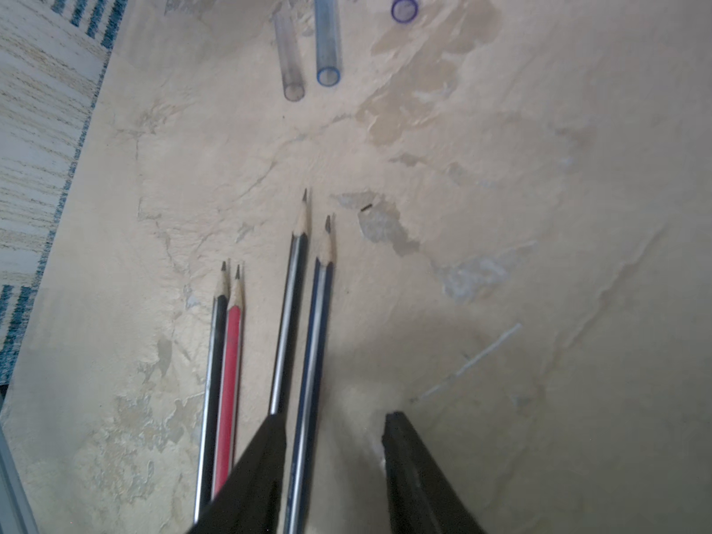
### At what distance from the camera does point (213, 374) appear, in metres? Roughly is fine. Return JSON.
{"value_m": 0.14}

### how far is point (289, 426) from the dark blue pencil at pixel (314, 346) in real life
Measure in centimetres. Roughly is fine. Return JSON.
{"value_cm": 3}

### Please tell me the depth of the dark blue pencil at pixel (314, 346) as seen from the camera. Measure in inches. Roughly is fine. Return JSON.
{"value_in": 5}

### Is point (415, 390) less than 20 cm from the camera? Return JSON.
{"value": true}

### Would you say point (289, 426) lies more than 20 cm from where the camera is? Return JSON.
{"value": false}

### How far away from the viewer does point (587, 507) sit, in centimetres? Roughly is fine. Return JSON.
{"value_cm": 8}

